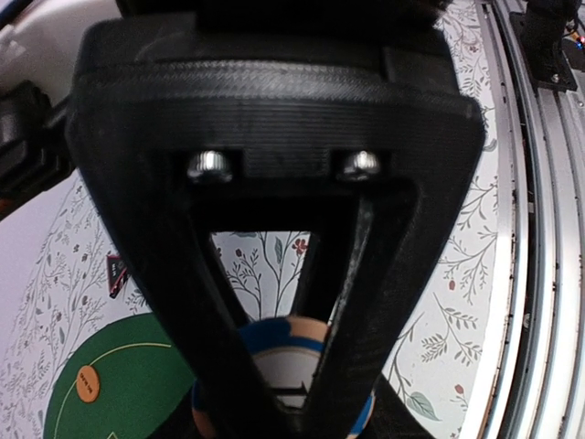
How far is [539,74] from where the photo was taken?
282 mm

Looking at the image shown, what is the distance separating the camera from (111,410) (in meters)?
0.276

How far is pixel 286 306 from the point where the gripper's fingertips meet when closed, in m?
0.186

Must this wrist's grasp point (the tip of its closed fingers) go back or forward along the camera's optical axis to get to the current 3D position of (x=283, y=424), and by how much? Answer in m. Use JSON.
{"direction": "back", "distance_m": 0.044}

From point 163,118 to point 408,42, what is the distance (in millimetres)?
36

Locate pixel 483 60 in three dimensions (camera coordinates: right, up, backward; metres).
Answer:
(0.265, 0.211, -0.333)

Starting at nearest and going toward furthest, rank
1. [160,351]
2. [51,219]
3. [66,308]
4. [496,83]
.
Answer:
[160,351], [496,83], [66,308], [51,219]

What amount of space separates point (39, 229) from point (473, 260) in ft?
2.274

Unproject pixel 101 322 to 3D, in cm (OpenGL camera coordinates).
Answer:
(-24.8, -14.0, -34.3)

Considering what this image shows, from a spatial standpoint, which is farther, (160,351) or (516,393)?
(160,351)

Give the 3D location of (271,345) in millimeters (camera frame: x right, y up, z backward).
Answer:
(-4, -29, -65)

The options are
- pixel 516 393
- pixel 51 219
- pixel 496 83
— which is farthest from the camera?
pixel 51 219

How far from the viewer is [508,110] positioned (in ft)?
0.989

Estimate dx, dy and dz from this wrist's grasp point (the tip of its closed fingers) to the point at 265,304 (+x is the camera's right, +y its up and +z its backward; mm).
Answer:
(-23, -31, -191)

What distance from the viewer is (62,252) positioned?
444mm

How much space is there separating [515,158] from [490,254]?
0.399 ft

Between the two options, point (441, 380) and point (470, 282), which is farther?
point (470, 282)

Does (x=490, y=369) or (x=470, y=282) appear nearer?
(x=490, y=369)

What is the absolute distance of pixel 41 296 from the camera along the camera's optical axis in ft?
1.366

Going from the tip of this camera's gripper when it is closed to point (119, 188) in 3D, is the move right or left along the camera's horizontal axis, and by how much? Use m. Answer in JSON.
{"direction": "left", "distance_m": 0.021}

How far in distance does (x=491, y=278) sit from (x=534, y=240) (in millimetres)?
68

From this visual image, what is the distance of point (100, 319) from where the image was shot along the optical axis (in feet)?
1.132

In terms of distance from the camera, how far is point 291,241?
30.6 cm

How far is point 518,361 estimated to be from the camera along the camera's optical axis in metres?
0.196

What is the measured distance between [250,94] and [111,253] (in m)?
0.444

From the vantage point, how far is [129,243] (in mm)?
36

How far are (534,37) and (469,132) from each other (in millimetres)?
470
